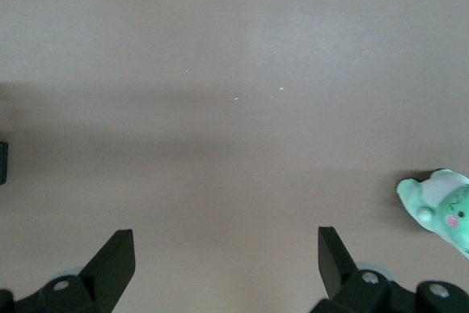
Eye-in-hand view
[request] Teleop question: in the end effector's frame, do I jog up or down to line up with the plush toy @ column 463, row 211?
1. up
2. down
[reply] 2.
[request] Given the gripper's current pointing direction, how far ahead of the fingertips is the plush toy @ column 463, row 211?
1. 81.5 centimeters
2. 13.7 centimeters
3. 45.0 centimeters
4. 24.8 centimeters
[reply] 4.
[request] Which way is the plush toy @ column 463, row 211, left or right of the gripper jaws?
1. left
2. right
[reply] 2.
